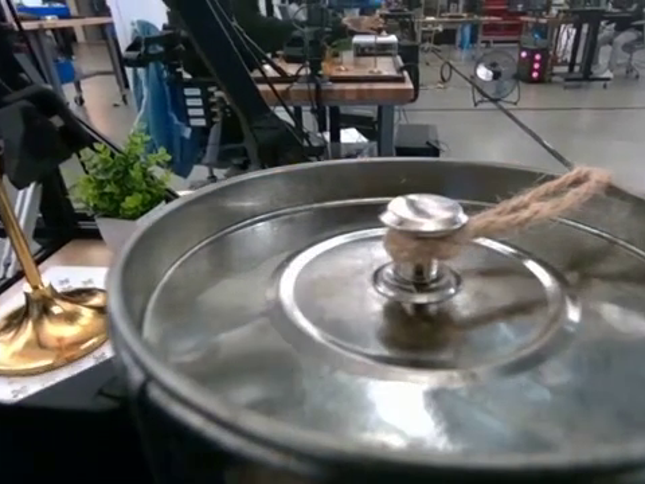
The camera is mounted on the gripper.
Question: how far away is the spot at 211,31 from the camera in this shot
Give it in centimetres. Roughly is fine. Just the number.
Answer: 51

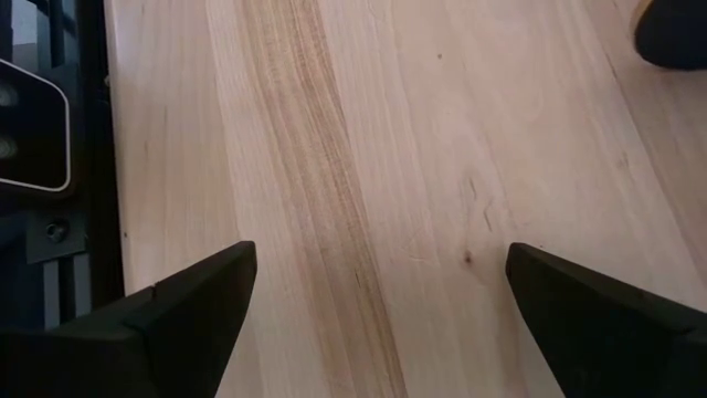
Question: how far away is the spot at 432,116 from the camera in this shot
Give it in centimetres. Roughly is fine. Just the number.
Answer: 13

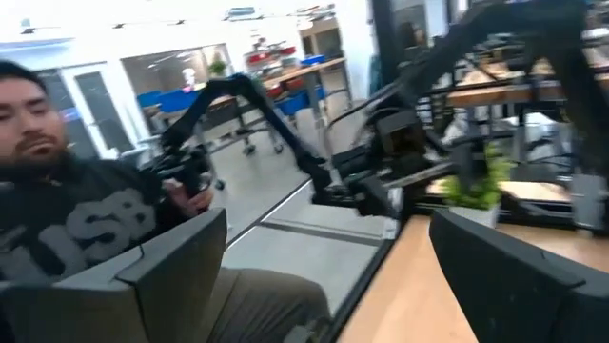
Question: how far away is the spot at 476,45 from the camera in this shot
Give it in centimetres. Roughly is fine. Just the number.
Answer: 43

